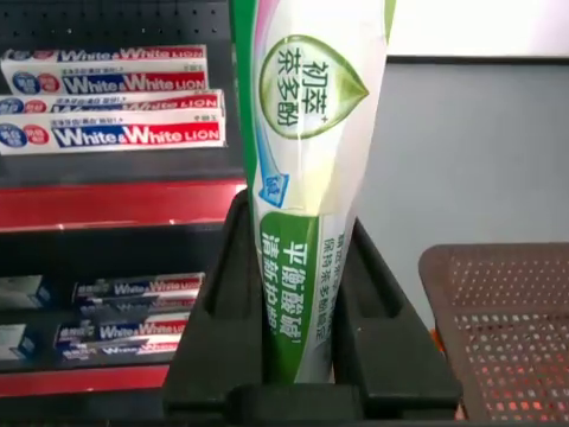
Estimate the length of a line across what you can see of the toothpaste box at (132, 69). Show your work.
Actual span ≈ 21.3 cm
Opposite edges: (4, 73), (206, 68)
Span in pixels = √((206 - 4)² + (73 - 68)²) = 202 px
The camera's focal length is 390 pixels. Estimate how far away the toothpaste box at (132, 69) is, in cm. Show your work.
Depth = focal length × actual span / span in pixels = 390 × 21.3 / 202 = 41.1 cm
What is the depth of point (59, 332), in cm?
62.9
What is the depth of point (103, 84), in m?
0.426
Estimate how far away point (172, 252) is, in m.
0.700
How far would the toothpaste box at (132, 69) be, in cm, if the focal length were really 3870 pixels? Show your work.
Depth = focal length × actual span / span in pixels = 3870 × 21.3 / 202 = 408.1 cm
